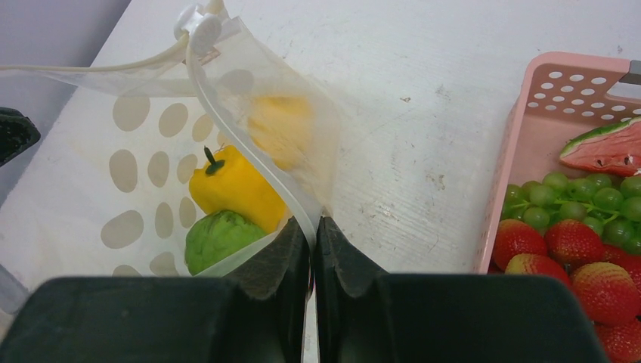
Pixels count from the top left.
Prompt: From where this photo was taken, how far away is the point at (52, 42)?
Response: 18.2in

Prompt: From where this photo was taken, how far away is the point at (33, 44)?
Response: 17.5in

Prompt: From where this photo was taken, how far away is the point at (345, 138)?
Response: 14.4in

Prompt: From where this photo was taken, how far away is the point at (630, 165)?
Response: 10.4in

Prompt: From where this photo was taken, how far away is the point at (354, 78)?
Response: 15.0in

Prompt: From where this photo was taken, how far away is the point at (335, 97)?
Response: 15.0in

